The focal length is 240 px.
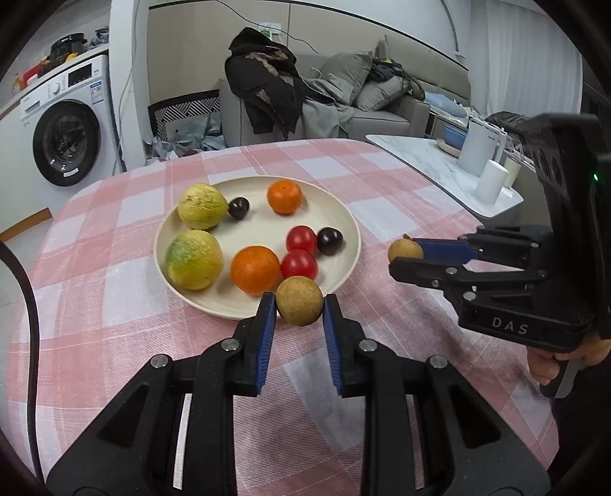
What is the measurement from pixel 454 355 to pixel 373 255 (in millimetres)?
132

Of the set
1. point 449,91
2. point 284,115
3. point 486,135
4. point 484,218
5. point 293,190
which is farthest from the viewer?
point 449,91

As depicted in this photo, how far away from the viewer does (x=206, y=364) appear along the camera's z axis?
0.221 ft

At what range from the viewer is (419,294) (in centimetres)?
19.8

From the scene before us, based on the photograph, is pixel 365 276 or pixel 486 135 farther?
pixel 486 135

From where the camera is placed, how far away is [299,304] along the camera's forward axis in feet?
0.357

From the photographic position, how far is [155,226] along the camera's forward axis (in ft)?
0.807

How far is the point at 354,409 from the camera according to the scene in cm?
12.3

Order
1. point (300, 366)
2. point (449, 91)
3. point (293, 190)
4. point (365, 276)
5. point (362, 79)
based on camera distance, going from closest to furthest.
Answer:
point (300, 366), point (365, 276), point (293, 190), point (362, 79), point (449, 91)

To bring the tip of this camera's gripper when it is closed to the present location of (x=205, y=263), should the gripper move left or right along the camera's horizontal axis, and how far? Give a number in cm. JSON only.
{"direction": "left", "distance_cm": 6.8}

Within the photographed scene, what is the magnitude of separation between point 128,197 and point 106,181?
12.4 centimetres

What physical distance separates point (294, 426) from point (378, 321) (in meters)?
0.106

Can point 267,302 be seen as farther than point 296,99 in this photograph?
No

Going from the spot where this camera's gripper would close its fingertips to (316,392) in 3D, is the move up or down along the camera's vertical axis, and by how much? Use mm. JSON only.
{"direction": "down", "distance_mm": 69}

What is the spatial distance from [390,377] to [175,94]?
1.839 m

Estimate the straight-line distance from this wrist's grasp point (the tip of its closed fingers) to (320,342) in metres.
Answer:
0.056

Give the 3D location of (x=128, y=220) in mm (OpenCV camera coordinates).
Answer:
(-225, -24, 250)

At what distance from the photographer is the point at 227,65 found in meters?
0.854

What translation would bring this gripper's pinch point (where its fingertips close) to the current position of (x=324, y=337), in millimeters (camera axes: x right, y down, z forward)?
(19, 39, 35)

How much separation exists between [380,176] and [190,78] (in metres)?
1.601

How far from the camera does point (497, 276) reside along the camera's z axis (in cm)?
9.5

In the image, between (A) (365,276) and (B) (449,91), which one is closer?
(A) (365,276)

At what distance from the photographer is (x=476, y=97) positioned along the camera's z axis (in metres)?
2.158

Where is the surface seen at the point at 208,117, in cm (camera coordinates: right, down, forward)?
(-65.9, -88.8, 146.4)

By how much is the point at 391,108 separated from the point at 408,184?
148.9cm

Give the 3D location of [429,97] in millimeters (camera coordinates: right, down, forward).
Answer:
(1126, -1221, 1526)

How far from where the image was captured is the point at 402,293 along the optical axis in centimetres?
19.9
